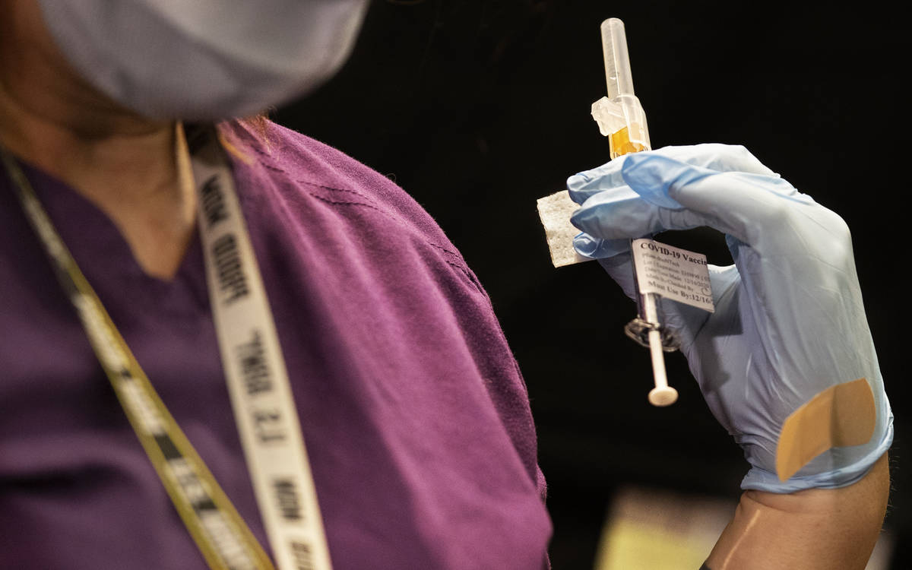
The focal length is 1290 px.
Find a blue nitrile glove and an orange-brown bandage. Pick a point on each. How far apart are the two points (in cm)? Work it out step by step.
Blue nitrile glove: pixel (753, 300), depth ≈ 48.2 cm
Orange-brown bandage: pixel (826, 425), depth ≈ 47.2 cm
Difference in the image plane ≈ 5.2 cm
Depth difference = 48.2 − 47.2 = 1.0 cm
Straight-line distance = √(difference in the image plane² + depth difference²) = √(5.2² + 1.0²) = 5.3 cm
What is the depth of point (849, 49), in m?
0.64
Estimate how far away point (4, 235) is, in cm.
35.3
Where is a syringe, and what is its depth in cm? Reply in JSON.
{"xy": [625, 141], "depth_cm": 50.2}
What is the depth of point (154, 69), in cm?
34.0
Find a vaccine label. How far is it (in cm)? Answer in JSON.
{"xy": [672, 273], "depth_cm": 47.0}
